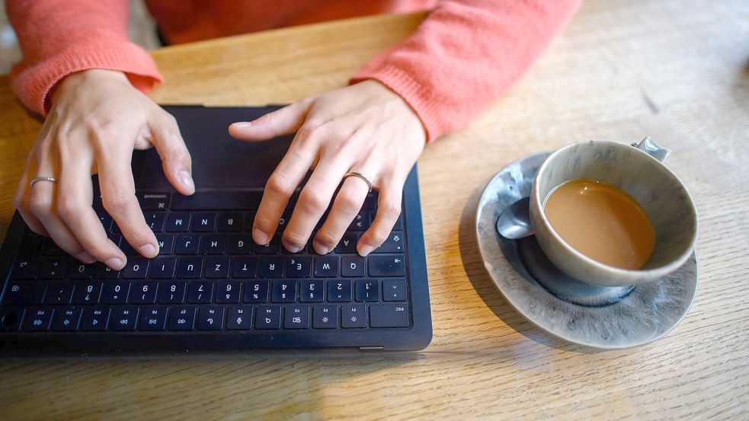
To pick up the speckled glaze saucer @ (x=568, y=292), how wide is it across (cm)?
14.5 cm or so.
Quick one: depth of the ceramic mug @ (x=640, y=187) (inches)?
14.9 in or so.
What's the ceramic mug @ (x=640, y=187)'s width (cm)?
Something like 11.0 cm.
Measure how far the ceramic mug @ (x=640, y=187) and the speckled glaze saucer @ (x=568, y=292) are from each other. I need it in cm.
It's about 8.5 cm.
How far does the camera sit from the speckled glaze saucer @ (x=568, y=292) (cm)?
Approximately 37.6 cm.
